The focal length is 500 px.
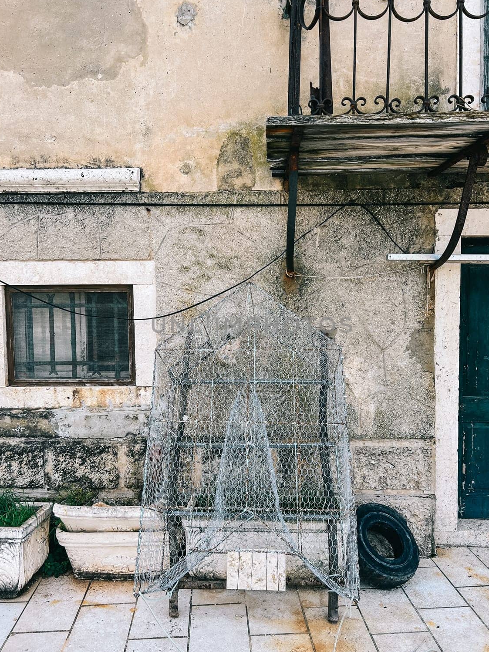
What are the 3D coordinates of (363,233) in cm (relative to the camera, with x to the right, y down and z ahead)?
(97, -75, 403)

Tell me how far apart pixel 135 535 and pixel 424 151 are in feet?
11.0

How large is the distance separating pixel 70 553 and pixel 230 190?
9.77 ft

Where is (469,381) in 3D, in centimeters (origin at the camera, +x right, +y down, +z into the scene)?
(190, 47, 421)

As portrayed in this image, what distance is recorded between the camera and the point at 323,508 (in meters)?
3.56

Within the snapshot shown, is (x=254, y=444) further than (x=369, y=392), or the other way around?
(x=369, y=392)

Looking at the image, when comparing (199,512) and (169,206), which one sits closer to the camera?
(199,512)

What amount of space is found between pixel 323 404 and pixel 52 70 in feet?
11.0

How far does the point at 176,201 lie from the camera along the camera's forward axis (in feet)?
13.1

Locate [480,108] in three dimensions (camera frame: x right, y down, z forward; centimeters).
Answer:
(188, -173, 394)

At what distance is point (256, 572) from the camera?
3.22 metres

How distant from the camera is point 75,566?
12.0 ft

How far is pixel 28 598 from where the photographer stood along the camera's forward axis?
3474mm

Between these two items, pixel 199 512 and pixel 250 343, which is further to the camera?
pixel 250 343

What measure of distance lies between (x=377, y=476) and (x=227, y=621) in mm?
1605

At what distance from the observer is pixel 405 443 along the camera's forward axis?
4.05m

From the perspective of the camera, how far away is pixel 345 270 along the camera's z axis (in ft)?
13.3

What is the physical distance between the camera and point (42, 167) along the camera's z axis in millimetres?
4019

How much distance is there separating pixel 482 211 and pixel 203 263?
228cm

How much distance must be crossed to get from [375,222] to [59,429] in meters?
3.07

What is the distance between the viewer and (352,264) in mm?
4041
